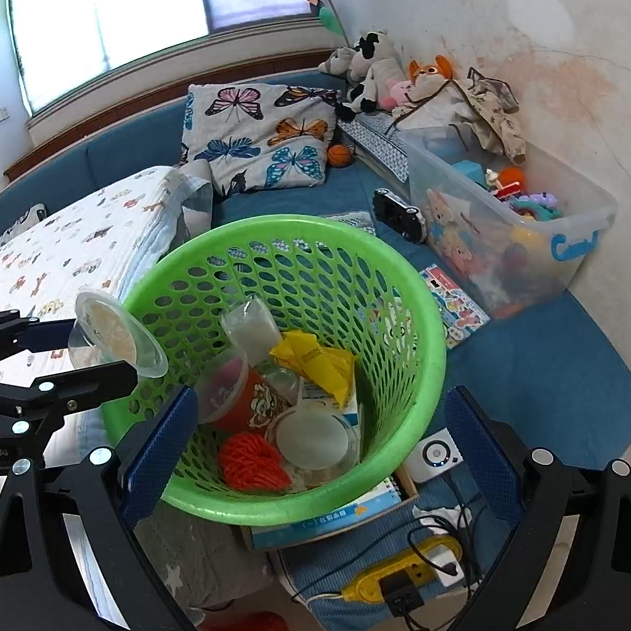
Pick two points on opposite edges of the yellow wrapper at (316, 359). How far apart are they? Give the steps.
Real size: about 8.4 cm
Edge pixels: (282, 334), (351, 384)
Size in the image = sqrt((351 - 282)^2 + (384 - 334)^2) = 85 px
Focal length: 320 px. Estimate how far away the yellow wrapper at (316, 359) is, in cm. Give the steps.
Distance = focal length * real size / size in the image = 320 * 8.4 / 85 = 31.6 cm
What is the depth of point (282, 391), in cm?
34.6
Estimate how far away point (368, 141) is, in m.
0.982
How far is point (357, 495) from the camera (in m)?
0.146
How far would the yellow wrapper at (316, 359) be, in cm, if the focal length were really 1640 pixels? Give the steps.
Distance = focal length * real size / size in the image = 1640 * 8.4 / 85 = 162.1 cm
